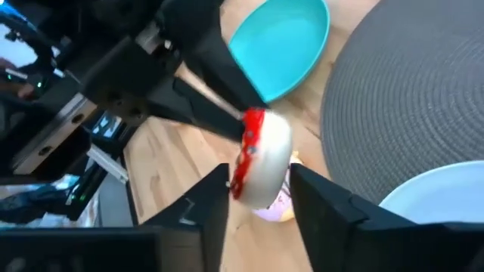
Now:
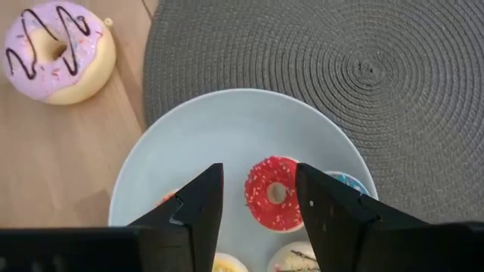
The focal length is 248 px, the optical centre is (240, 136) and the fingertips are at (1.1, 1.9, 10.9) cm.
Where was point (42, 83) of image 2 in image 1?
[275, 209]
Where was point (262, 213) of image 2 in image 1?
out of view
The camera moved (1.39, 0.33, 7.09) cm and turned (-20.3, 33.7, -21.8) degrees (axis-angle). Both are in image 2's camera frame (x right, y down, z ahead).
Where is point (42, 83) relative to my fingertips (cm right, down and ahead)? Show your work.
Same point in image 1: (275, 209)
Lens distortion: small
Corrected for the turn = (275, 209) rotated by (20.3, -33.7, 21.8) degrees = (109, 100)
Disparity in x = 109 - 42 = 67 px
Pixels from centre = 109 - 240 = -131 px
Depth = (focal length · move right - pixels from centre · move ahead) / disparity = (248 · 1.39 - (-131) · 7.09) / 67 = (344.72 - (-928.79)) / 67 = 1273.51 / 67 = 19.0 cm
Right of the camera ≈ -15.4 cm
Down from the camera ≈ -4.1 cm
Offset = (right, down, depth) - fingertips = (-15.4, -4.1, 19.0) - (1.1, 1.9, 10.9) = (-16.5, -6.0, 8.1) cm
If I closed now, would that point be between the fingertips? no
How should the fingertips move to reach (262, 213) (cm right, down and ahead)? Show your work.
Same point in image 1: out of view, so can't triangulate
Depth by eye ≈ 15.8 cm
Right of the camera = (x - centre x) · depth / focal length = (262 - 240) · 15.8 / 248 = 1.4 cm
Down from the camera = (y - centre y) · depth / focal length = (213 - 136) · 15.8 / 248 = 4.9 cm
Offset = (right, down, depth) - fingertips = (1.4, 4.9, 15.8) - (1.1, 1.9, 10.9) = (0.3, 3.0, 4.9) cm
If I closed now, would that point be between the fingertips? no
